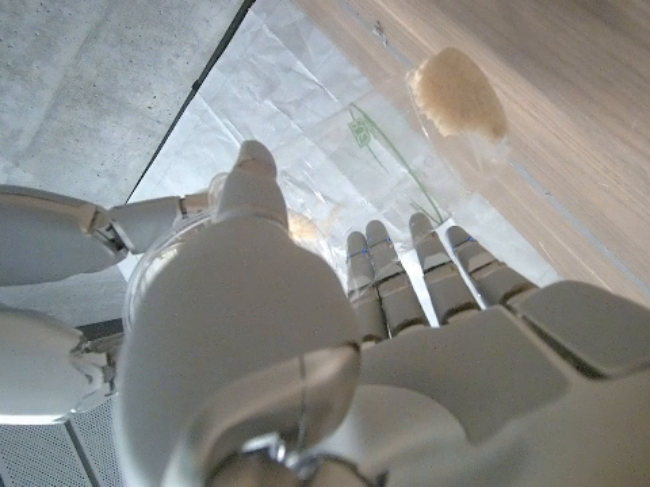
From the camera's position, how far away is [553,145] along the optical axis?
0.731 ft

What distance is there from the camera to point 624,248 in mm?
240

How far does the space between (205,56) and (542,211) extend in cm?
98.1

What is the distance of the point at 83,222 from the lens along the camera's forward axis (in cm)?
14.4

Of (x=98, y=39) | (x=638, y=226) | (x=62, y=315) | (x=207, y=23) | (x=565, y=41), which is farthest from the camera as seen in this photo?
(x=62, y=315)

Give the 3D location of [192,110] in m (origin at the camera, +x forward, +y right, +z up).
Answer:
(0.909, -0.365, 0.344)

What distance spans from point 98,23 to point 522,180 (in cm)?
95.6

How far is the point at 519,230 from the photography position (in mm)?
514

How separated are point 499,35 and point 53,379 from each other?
11.53 inches

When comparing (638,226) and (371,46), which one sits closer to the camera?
(638,226)

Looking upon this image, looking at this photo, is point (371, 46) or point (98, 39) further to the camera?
point (98, 39)

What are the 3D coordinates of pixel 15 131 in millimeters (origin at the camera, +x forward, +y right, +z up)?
(842, -750, 250)

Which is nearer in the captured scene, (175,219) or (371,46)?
(175,219)

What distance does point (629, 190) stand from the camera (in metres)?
0.182

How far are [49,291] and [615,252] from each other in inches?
65.65

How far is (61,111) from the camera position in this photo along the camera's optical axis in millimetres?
862

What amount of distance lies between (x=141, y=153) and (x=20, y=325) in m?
1.075

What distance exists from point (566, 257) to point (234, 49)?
889 millimetres

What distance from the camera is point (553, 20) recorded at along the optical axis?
0.143m

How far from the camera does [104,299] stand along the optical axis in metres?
1.489

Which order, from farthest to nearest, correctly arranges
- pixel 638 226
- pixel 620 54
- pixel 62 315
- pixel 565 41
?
pixel 62 315
pixel 638 226
pixel 565 41
pixel 620 54

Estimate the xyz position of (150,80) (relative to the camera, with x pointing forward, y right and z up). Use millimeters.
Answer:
(921, -480, 420)

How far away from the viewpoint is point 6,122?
32.21 inches
